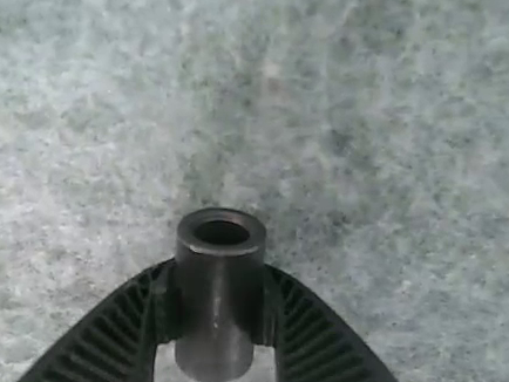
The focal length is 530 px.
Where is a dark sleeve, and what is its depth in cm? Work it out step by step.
Position in the image: (219, 265)
Endpoints: (166, 296), (264, 295)
Size in the image = √((264 - 166)² + (296 - 295)²) = 98 px
Physical size ≈ 2.1 cm
Distance from the camera = focal length × physical size / size in the image = 530 × 2.1 / 98 = 11.4 cm
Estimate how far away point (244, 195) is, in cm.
13.0
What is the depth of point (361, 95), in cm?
12.3
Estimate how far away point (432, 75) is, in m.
0.122
